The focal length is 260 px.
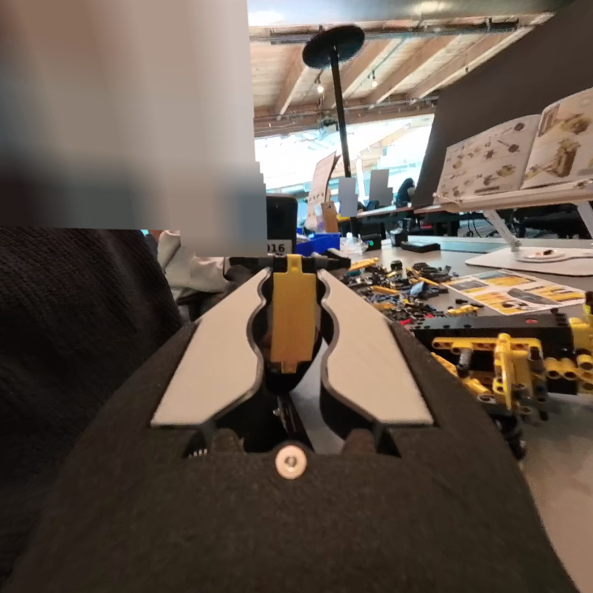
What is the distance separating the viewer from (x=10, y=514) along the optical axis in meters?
0.148

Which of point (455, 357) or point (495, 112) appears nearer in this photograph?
point (455, 357)

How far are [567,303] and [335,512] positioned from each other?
0.460 m

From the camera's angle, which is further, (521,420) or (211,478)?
(521,420)

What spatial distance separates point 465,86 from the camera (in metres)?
0.576

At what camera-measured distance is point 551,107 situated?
40.9 centimetres

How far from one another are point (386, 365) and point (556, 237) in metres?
3.476

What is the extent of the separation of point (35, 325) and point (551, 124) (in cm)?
68.8

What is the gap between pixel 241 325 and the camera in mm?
94

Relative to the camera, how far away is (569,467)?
0.159 m

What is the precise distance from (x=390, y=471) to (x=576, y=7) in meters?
0.719

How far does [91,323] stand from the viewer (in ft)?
0.735

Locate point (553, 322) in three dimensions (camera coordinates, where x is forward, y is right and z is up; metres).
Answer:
(0.189, 0.186, -0.018)

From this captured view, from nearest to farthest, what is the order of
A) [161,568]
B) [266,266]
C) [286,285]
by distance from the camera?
[161,568] < [286,285] < [266,266]

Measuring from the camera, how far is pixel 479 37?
4.701 m

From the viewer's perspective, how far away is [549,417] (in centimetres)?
19.4

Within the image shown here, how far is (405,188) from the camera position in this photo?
179.37 inches

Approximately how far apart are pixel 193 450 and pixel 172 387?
0.019 metres

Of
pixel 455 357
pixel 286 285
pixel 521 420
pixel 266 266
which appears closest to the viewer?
pixel 286 285

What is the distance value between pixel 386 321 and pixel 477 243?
83.9cm

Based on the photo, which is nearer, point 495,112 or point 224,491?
point 224,491

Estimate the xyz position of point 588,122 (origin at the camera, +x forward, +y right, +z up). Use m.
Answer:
(0.369, 0.413, 0.247)

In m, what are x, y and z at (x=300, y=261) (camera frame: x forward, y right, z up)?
(0.143, 0.002, 0.019)
